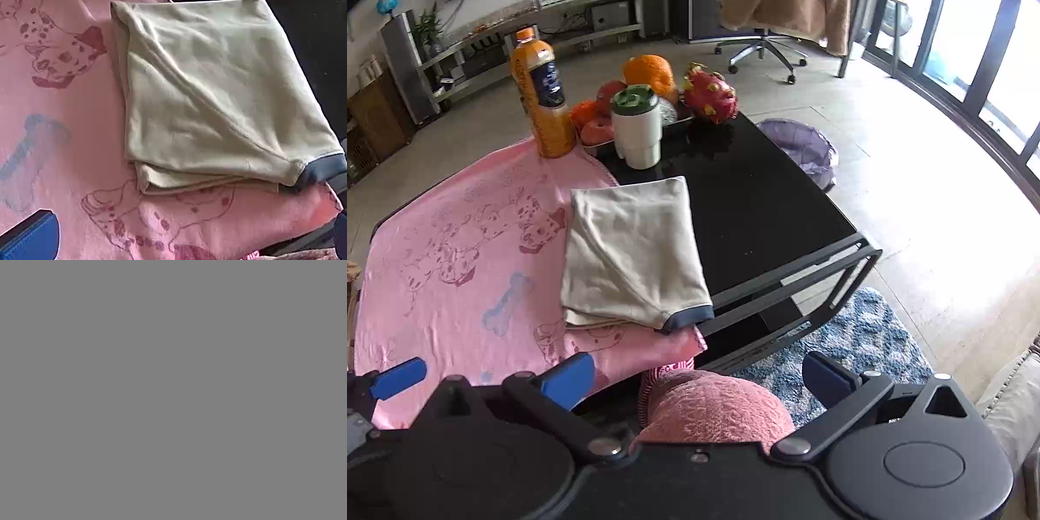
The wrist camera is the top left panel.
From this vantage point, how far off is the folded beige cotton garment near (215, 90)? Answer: 41.0 cm
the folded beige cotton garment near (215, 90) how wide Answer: 17.9 cm
